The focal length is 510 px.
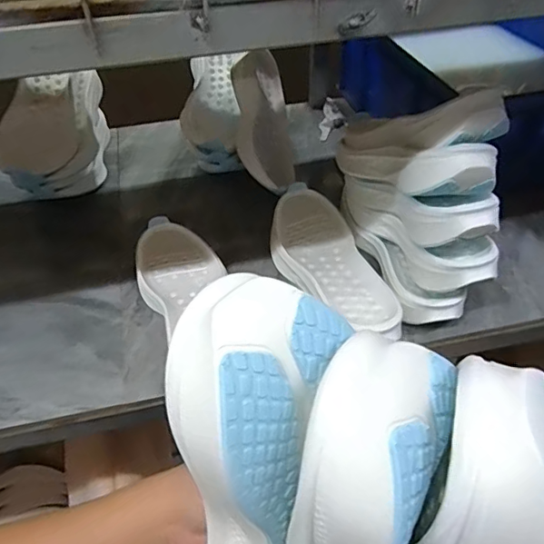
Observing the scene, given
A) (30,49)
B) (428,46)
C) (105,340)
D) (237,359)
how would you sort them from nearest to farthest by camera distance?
(237,359)
(30,49)
(105,340)
(428,46)

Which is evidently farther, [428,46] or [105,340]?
[428,46]

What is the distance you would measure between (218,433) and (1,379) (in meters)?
0.497

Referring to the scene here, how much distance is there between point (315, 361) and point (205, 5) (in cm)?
22.1

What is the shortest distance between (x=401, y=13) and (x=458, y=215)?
0.232 meters

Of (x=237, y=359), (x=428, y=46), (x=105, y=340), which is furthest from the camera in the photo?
(x=428, y=46)

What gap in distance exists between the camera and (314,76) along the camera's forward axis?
998 mm

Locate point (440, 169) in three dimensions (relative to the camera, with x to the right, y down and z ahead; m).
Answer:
(0.162, -0.099, 0.498)

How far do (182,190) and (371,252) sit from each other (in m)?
0.329

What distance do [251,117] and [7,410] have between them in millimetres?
531

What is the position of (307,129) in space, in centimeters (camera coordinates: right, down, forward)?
(6.6, -26.7, 96.5)

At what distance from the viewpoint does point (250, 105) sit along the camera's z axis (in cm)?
80.9

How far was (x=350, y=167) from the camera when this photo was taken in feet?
2.200

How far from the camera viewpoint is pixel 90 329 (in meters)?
0.630

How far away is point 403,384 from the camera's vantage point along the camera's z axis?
7.65 inches

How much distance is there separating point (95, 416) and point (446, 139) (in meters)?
0.459

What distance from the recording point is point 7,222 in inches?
31.60

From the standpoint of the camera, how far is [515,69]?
0.961 meters

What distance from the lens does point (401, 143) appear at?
0.565m

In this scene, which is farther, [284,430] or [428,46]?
[428,46]

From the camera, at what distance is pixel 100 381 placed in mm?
576

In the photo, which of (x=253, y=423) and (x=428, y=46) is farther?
(x=428, y=46)

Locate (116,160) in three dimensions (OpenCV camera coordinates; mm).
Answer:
(-281, -202, 929)
